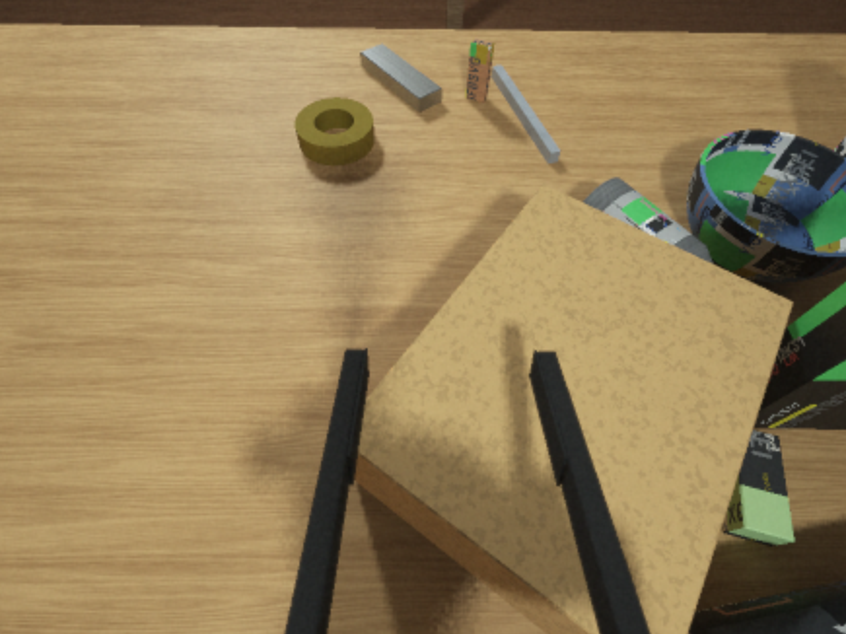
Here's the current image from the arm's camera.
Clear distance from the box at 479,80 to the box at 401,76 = 2.3cm
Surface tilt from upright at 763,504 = 90°
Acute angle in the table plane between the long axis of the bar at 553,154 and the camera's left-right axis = 73°
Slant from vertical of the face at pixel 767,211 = 89°
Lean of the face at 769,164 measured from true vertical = 15°
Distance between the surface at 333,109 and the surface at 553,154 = 18.3cm
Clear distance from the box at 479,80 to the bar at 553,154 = 1.6cm
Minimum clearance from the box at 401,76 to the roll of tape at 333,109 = 4.6cm
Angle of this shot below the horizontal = 59°
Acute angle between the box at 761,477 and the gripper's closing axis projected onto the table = 75°
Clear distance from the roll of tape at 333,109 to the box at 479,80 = 9.5cm
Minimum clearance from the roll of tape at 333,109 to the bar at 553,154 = 12.7cm
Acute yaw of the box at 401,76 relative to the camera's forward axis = 39°
